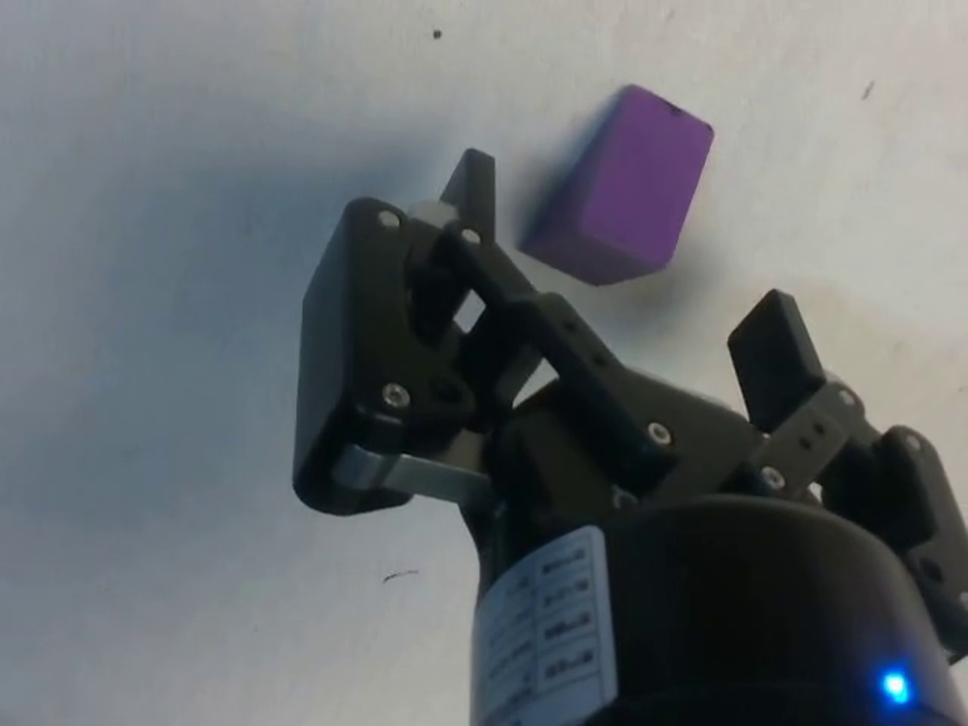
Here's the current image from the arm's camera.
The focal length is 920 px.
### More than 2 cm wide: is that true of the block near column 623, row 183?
Yes

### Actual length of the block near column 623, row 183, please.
Probably 5.7 cm.

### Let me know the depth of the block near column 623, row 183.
Approximately 23.8 cm.

